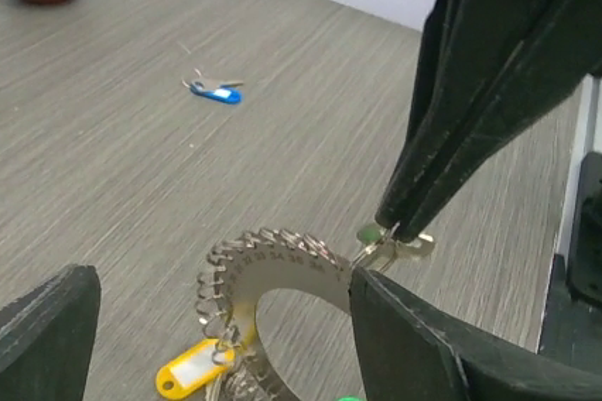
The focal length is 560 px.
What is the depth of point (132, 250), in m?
0.369
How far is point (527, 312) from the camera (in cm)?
37.2
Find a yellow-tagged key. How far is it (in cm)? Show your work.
Location: (194, 370)
Opposite edges: (159, 392), (212, 357)
Span in the image = √((212 - 159)² + (392 - 357)²) = 64 px
Physical span ≈ 3.4 cm
Depth = focal length · physical span / span in the image = 560 · 3.4 / 64 = 29.8 cm
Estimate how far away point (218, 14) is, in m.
0.638
